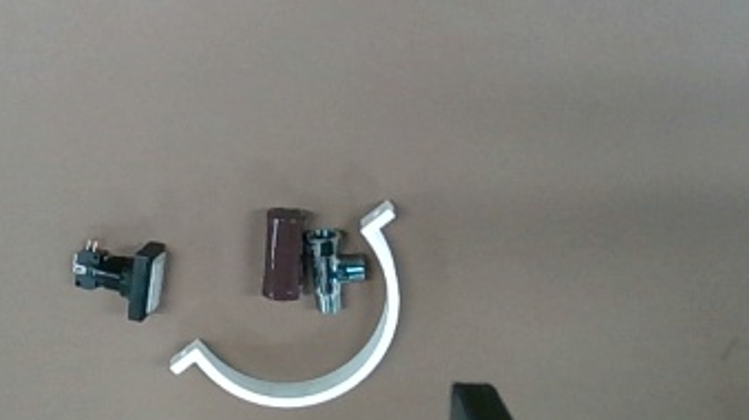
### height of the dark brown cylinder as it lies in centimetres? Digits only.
2.5

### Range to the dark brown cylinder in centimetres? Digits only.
60.0

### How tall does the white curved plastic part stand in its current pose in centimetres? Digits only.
2.1

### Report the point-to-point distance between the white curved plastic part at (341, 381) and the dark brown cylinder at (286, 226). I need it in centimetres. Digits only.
12.5

